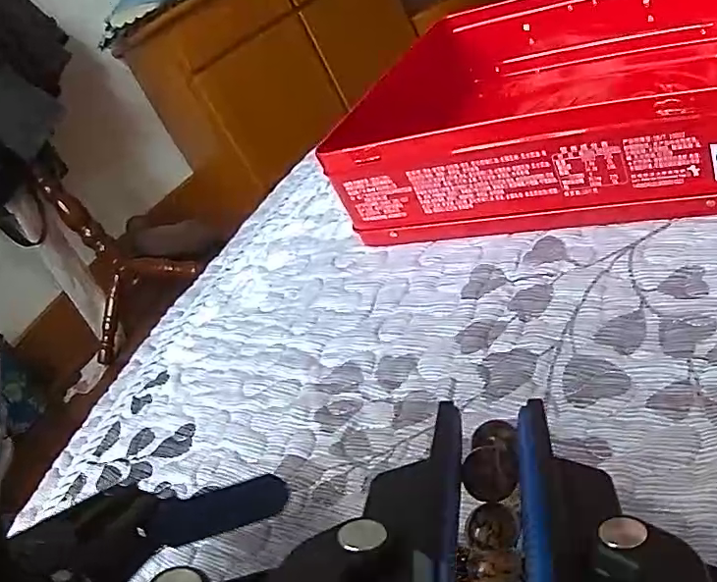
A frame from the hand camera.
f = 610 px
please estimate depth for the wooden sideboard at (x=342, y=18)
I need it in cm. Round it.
The depth is 175 cm.
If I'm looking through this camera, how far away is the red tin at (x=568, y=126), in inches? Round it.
Somewhere near 10 in.
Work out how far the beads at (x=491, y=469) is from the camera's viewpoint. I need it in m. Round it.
About 0.12 m.
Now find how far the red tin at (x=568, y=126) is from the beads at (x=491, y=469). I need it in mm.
Just about 194 mm.
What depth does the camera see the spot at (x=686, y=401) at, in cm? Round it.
The depth is 19 cm.
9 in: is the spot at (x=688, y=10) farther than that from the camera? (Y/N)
Y
